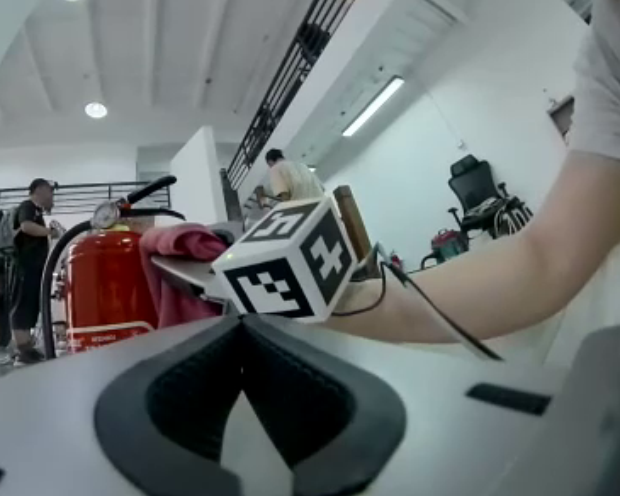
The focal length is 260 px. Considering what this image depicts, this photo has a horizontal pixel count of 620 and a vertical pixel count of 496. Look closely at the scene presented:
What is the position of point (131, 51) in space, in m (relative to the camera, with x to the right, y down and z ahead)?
(-3.864, -4.426, 3.748)

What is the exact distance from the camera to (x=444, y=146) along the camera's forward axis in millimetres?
3000

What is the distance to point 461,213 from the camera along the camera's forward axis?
306.2 cm

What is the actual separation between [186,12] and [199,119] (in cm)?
334.2

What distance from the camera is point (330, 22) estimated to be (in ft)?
8.75

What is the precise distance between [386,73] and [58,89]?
23.669 feet

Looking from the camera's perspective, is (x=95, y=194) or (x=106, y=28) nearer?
(x=106, y=28)

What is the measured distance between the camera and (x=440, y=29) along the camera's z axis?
7.812ft

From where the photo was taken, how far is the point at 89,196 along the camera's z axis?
14.809 feet

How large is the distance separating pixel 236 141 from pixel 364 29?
6.03m

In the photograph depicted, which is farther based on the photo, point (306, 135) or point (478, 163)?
point (306, 135)

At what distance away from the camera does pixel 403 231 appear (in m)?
3.83

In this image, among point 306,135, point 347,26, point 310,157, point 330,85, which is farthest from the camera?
point 310,157

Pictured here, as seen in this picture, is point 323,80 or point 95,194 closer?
point 323,80

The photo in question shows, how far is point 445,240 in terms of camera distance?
8.307 feet

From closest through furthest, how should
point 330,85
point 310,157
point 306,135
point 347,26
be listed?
point 347,26 < point 330,85 < point 306,135 < point 310,157

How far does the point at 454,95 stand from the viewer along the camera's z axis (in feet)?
8.79

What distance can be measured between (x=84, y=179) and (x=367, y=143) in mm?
6419

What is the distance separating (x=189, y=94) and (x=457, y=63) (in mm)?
6476

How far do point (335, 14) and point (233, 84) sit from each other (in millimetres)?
4519

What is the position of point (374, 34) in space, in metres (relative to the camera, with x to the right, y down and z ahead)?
(0.760, -2.023, 2.029)

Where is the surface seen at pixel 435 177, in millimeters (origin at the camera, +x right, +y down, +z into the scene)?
(1647, -845, 3204)

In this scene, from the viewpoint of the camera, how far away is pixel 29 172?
361.8 cm
